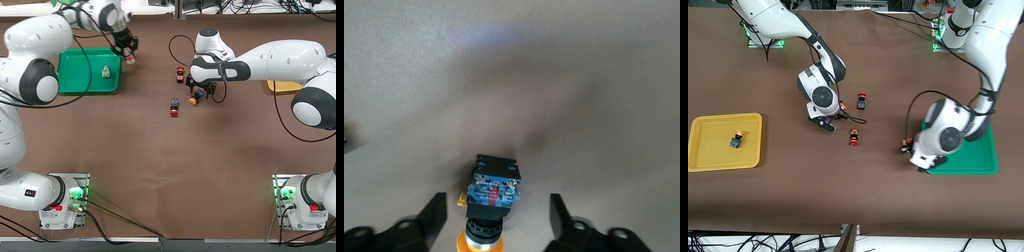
> The yellow button seen at (493, 202) sideways from the fingers: how far (inches)?
0.1 to the left
